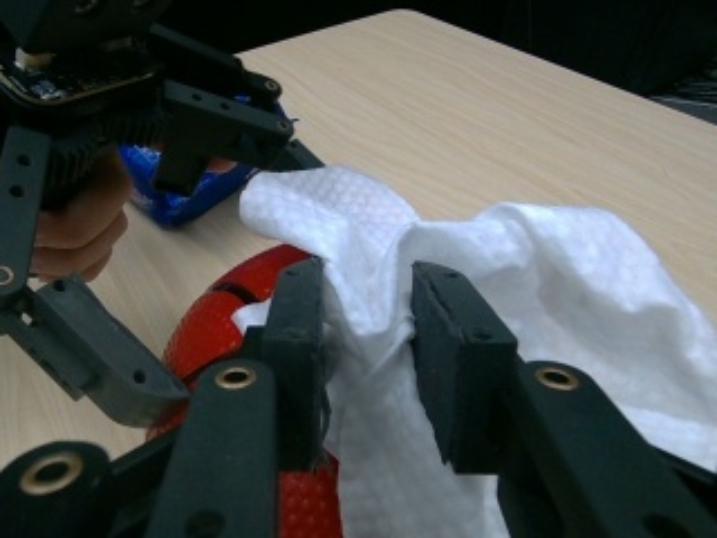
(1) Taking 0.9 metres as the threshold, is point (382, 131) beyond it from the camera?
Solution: no
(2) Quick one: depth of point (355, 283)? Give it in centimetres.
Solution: around 10.0 centimetres
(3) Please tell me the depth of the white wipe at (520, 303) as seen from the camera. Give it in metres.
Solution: around 0.116 metres
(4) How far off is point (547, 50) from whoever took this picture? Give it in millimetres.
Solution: around 1510 millimetres
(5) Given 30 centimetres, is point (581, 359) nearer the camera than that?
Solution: yes
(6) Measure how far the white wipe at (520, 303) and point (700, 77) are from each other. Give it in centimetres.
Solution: around 232.0 centimetres
